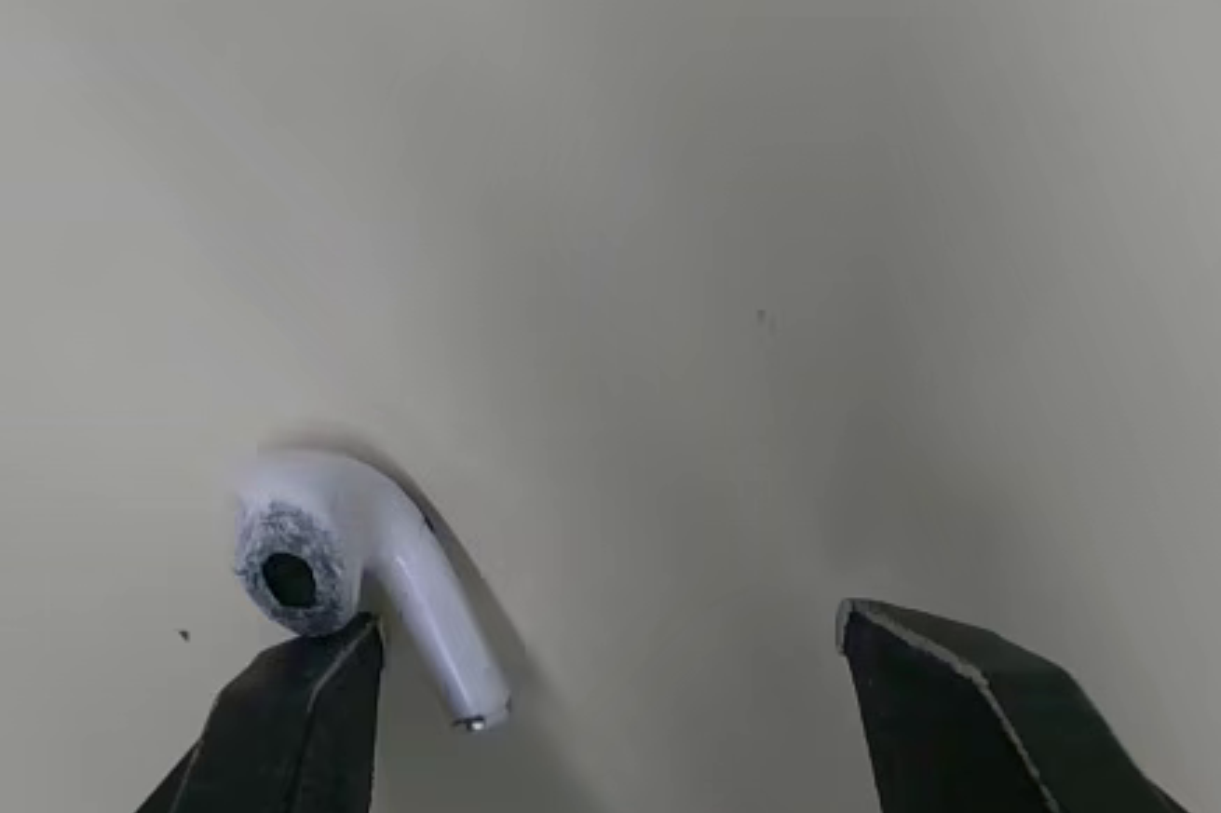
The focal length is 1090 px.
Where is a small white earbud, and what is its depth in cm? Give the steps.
Pixel: (350, 576)
Edges: (237, 496), (482, 631)
Size in pixels = √((482 − 237)² + (631 − 496)²) = 280 px
Real size ≈ 2.6 cm
Depth = focal length × real size ÷ size in pixels = 1090 × 2.6 ÷ 280 = 10.1 cm
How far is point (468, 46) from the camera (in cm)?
8.9
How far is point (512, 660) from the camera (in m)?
0.106
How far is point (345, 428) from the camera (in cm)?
9.9
